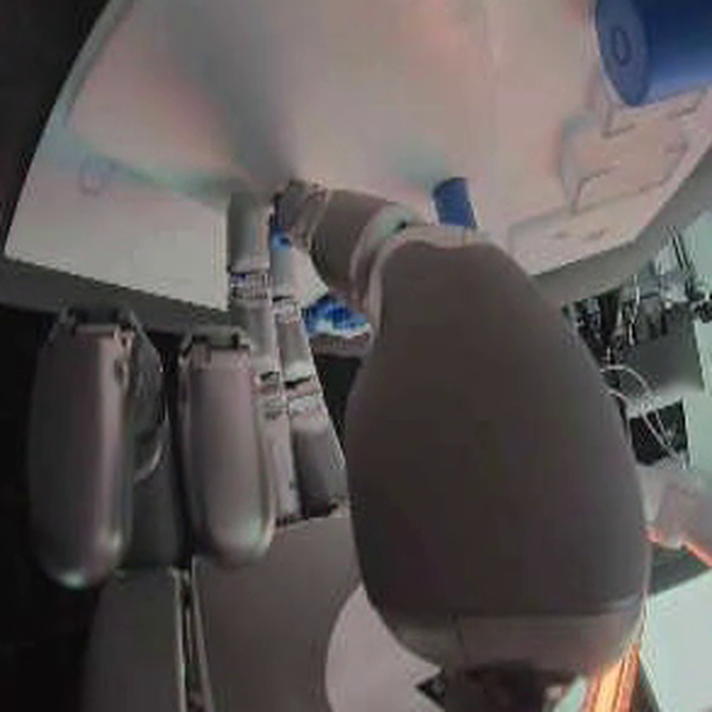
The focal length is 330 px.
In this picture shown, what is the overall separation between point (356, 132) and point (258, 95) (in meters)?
0.039

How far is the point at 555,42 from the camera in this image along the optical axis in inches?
3.01

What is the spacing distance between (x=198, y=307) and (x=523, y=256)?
0.904 feet

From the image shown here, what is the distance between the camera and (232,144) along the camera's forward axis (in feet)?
0.335

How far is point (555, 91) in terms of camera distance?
3.81 inches

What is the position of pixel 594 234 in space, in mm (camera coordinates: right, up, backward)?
(211, 82, -235)

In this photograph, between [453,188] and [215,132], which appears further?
[453,188]

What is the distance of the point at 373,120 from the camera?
10.5 cm

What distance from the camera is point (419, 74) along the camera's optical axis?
0.089 meters

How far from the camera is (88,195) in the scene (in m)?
0.101

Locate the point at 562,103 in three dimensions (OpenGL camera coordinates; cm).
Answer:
(8.6, 8.3, -10.3)

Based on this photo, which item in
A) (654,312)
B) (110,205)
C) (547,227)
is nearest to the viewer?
(110,205)

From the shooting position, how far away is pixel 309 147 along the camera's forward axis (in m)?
0.112

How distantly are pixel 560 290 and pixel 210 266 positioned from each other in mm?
514

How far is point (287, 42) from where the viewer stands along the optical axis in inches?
2.84

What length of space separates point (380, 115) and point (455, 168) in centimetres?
5.3

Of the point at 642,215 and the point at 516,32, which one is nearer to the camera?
the point at 516,32
